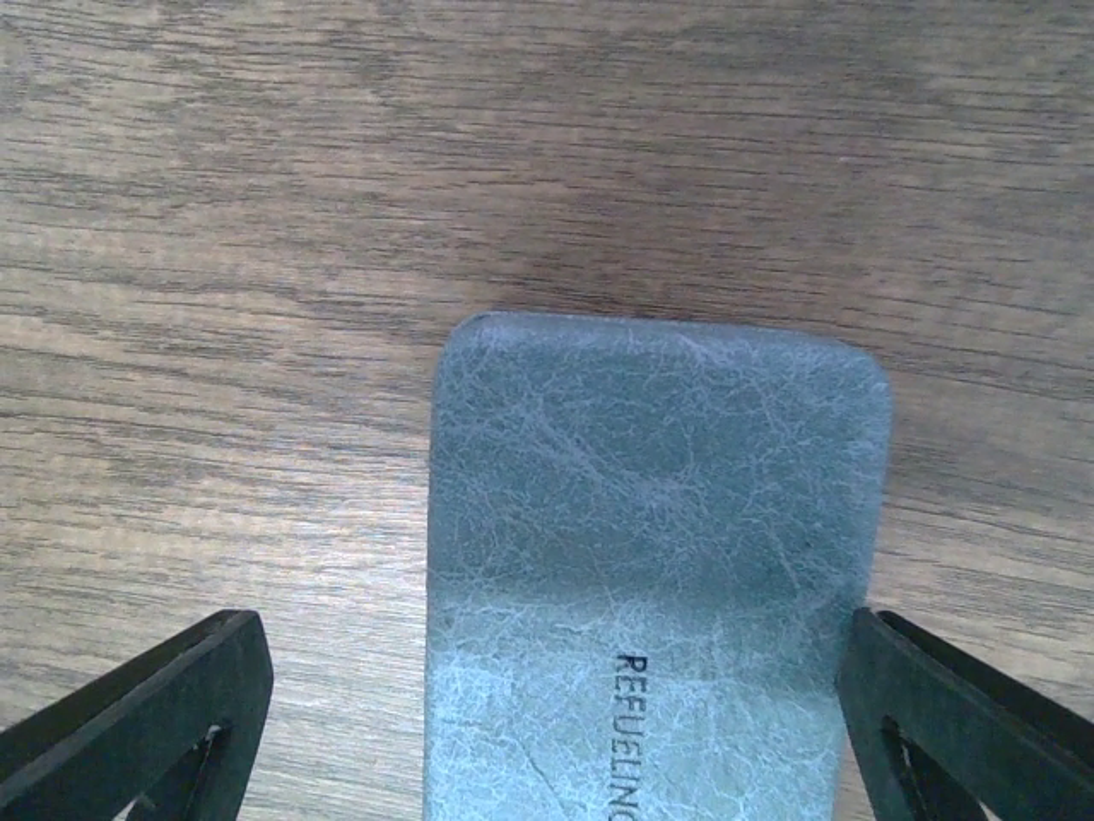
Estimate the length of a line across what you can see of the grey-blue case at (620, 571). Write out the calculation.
Physical span ≈ 6.3 cm
Edges: (429, 565), (868, 580)
Span in the image = √((868 − 429)² + (580 − 565)²) = 439 px
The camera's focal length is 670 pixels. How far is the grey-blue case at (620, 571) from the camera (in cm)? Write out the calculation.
Depth = focal length × physical span ÷ span in the image = 670 × 6.3 ÷ 439 = 9.6 cm
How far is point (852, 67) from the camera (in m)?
0.11
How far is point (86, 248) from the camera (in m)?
0.14
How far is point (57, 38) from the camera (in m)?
0.13
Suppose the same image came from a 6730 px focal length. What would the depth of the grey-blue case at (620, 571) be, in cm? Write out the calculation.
Depth = focal length × physical span ÷ span in the image = 6730 × 6.3 ÷ 439 = 96.6 cm
